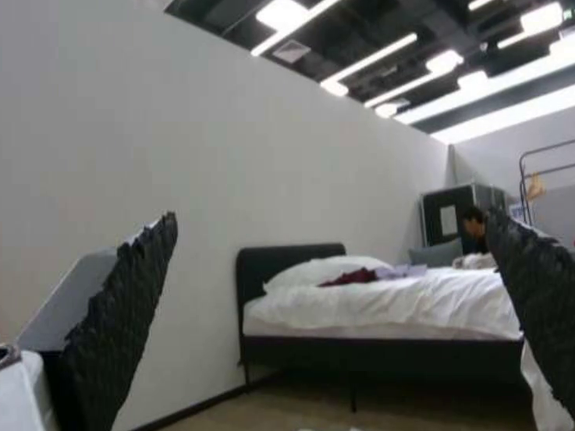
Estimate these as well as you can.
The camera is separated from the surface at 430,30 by 252 in.
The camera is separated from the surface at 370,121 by 177 in.
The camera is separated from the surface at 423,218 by 205 in.
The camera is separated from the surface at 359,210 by 162 in.
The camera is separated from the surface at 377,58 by 272 in.
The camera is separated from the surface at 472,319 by 65 in.
